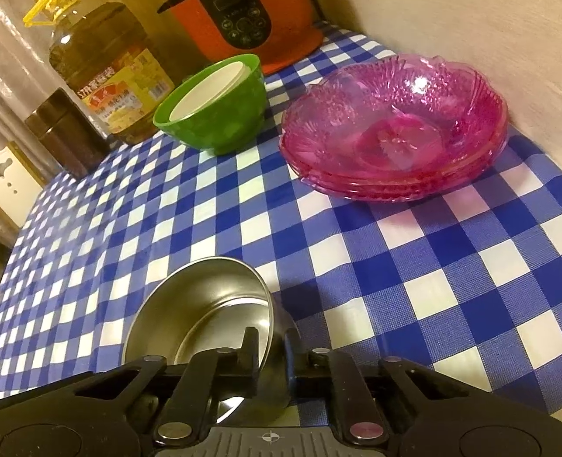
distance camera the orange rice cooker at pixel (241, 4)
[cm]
Roughly 39.1cm.
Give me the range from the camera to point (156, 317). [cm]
Roughly 18.9cm.
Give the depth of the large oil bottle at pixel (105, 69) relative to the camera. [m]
Roughly 0.442m.
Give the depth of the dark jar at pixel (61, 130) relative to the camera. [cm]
Roughly 54.2cm.
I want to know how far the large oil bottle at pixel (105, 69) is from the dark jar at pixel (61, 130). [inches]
Roughly 7.8in.
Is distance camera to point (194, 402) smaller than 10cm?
Yes.
